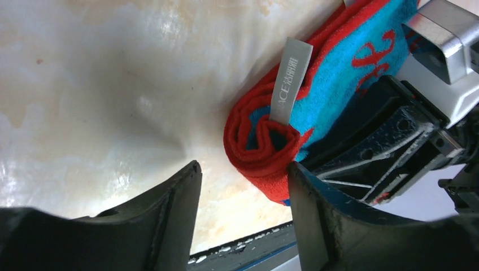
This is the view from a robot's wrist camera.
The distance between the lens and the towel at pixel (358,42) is 166 millimetres.
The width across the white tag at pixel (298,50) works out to 13 millimetres.
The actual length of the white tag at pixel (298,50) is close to 46 millimetres.
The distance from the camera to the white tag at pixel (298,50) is 122 millimetres.
